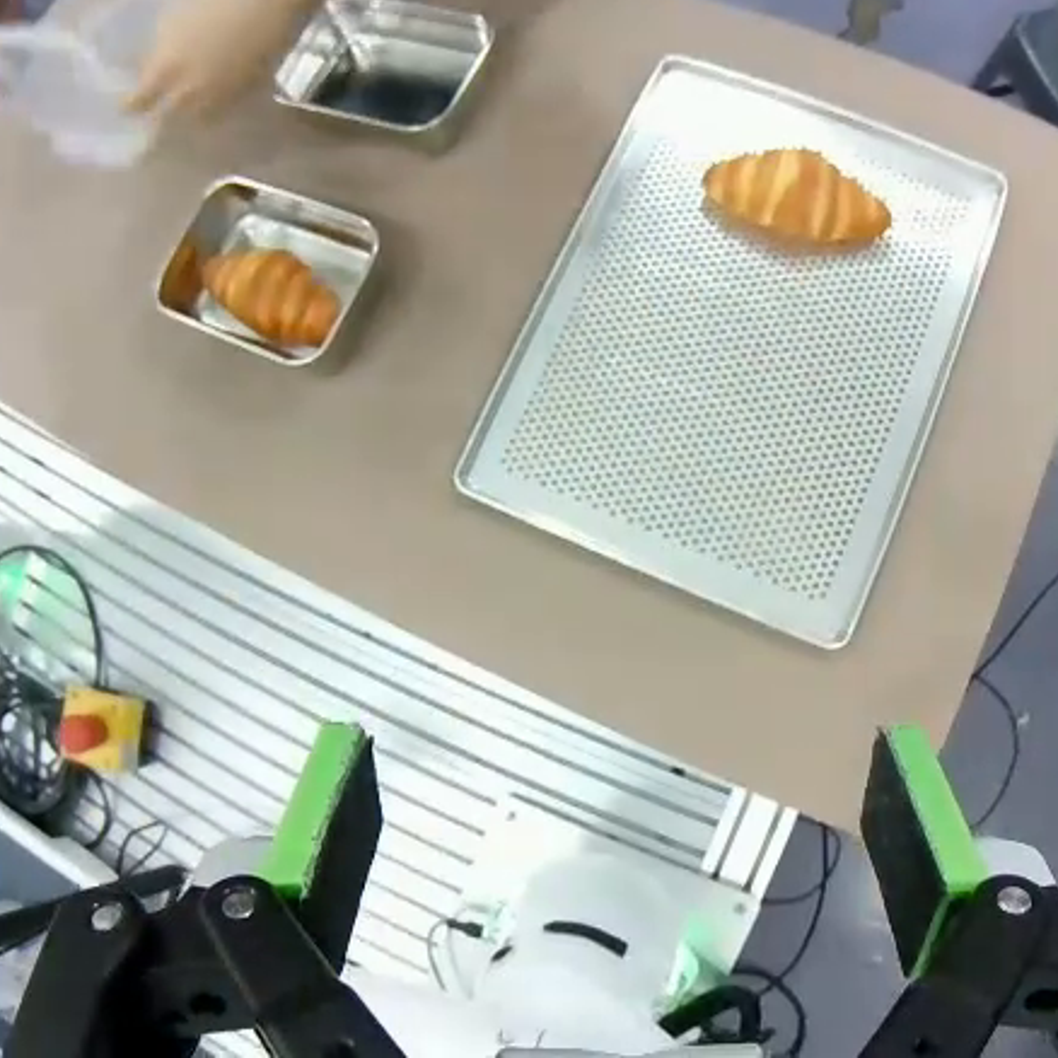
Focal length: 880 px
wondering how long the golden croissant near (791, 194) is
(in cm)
12.9
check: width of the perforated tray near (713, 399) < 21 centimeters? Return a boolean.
false
